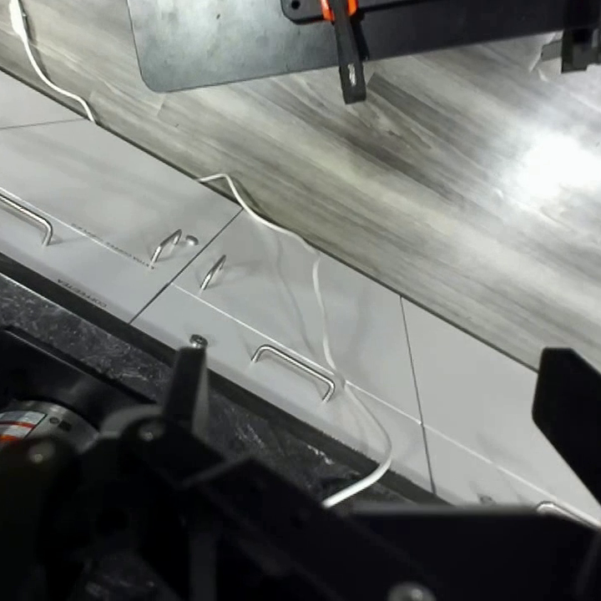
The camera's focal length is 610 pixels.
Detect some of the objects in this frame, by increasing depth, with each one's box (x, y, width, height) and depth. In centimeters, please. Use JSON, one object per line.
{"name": "white cabinet", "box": [132, 286, 300, 204], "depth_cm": 77.6}
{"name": "white cabinet", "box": [175, 213, 245, 209], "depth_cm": 108.5}

